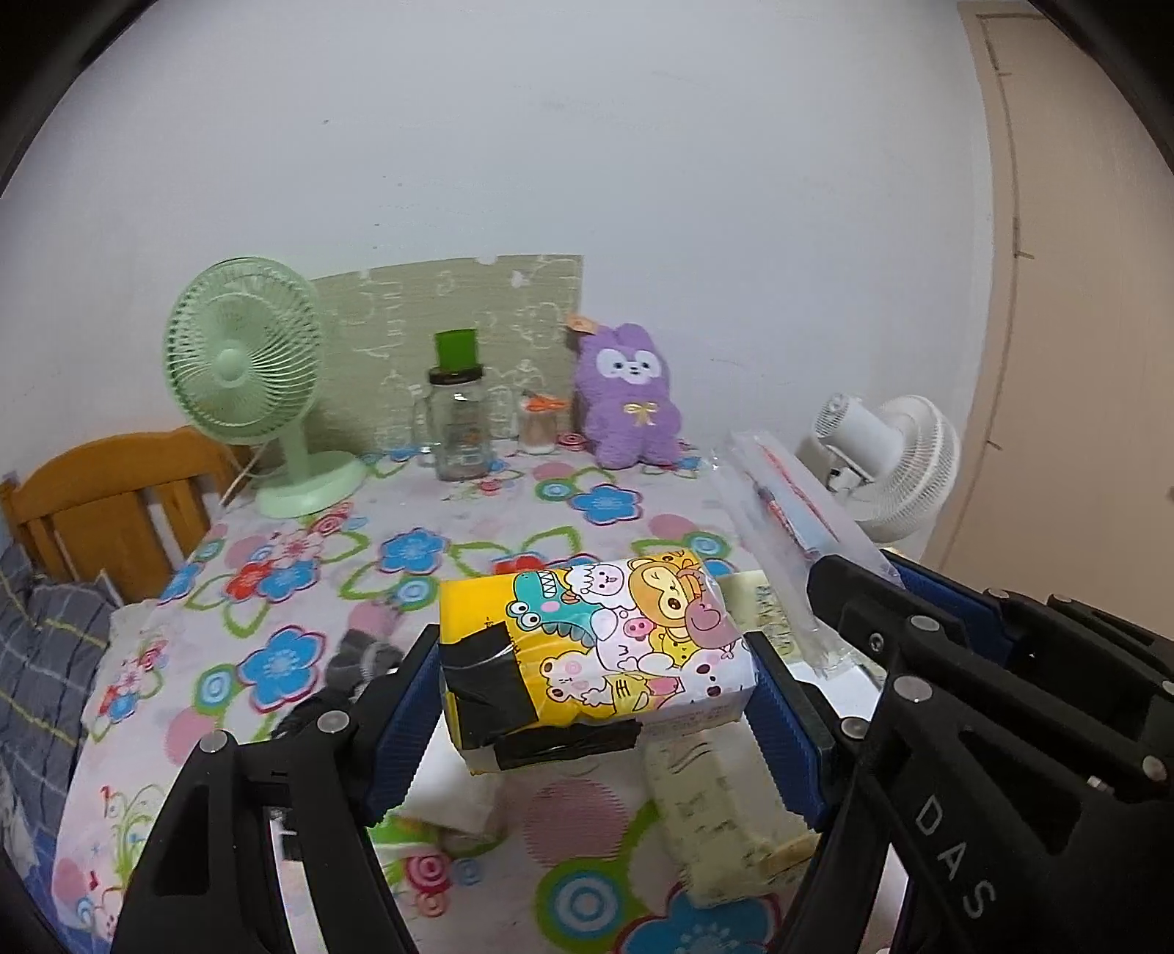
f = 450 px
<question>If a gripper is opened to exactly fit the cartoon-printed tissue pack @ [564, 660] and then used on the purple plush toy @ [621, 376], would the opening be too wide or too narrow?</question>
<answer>too narrow</answer>
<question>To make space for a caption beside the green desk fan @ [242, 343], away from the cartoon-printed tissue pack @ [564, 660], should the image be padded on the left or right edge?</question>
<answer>left</answer>
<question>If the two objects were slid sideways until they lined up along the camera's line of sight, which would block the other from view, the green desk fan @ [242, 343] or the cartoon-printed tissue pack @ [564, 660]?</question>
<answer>the cartoon-printed tissue pack</answer>
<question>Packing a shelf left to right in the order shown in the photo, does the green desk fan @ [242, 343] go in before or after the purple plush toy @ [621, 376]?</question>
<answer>before</answer>
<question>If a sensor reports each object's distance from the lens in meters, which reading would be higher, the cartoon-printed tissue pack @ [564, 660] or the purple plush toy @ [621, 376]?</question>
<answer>the purple plush toy</answer>
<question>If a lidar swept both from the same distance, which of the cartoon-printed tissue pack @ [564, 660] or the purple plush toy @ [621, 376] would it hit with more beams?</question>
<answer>the purple plush toy</answer>
